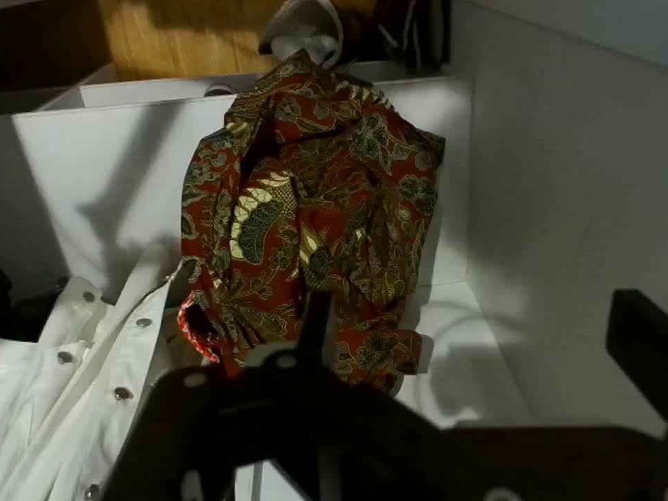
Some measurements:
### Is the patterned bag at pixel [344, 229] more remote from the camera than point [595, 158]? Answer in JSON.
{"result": true}

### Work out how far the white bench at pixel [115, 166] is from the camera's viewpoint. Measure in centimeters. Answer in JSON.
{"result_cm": 83.3}

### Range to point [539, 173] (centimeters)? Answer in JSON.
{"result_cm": 59.2}

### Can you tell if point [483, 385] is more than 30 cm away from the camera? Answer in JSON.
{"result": true}

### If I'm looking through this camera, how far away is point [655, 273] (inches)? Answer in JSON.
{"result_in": 15.9}

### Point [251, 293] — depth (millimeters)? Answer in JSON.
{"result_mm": 618}

